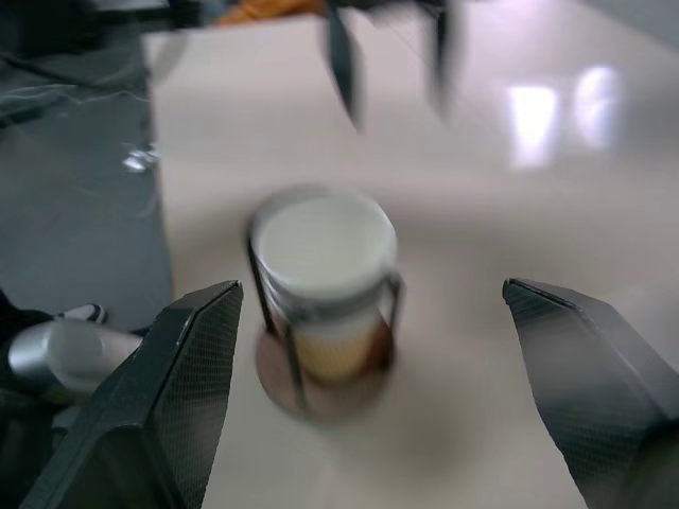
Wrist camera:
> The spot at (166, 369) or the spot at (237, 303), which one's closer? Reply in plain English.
The spot at (166, 369) is nearer the lens.
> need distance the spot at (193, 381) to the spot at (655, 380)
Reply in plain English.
The distance is about 72 mm.
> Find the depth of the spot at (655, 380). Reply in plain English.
The depth is 61 mm.
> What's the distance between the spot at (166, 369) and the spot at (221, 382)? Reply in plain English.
Estimated: 24 mm.
